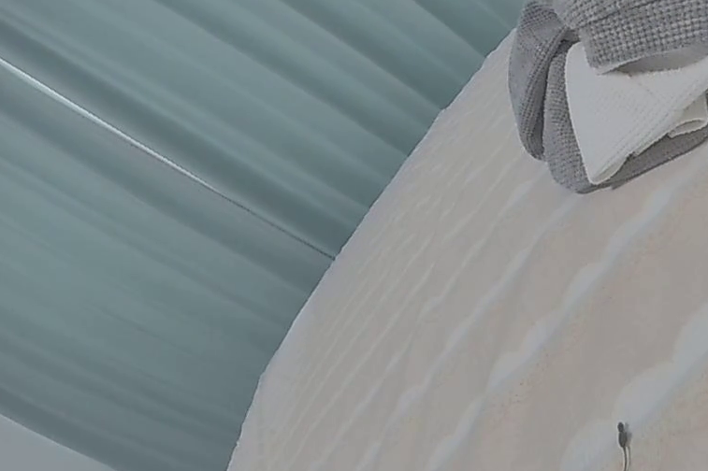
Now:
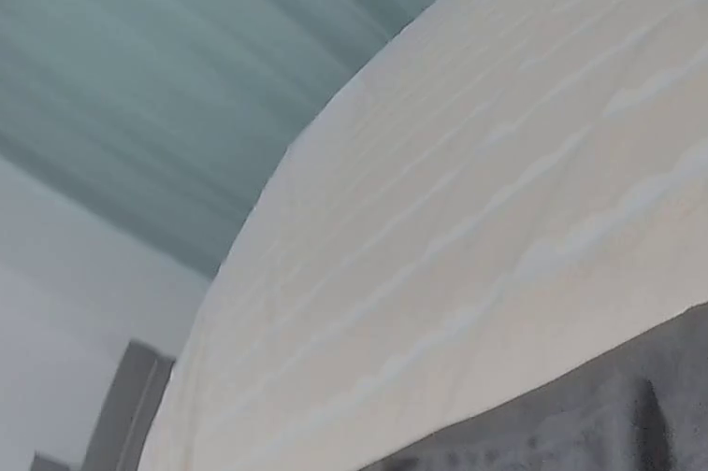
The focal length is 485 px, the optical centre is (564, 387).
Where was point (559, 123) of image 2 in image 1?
[455, 394]
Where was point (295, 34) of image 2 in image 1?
[248, 266]
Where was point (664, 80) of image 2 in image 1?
[542, 334]
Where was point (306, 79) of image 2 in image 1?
[267, 307]
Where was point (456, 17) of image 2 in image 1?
[379, 238]
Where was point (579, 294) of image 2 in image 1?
out of view
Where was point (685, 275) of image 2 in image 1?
out of view
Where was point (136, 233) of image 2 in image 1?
out of view
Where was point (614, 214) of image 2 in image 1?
out of view
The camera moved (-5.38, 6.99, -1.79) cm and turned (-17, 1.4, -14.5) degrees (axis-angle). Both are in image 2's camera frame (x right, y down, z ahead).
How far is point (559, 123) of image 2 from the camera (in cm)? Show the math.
Same point in image 1: (455, 394)
Lens distortion: too large to triangulate
Estimated depth ≈ 27.2 cm
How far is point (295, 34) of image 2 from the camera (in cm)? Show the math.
Same point in image 1: (248, 266)
Lens distortion: too large to triangulate
Estimated depth ≈ 120.2 cm
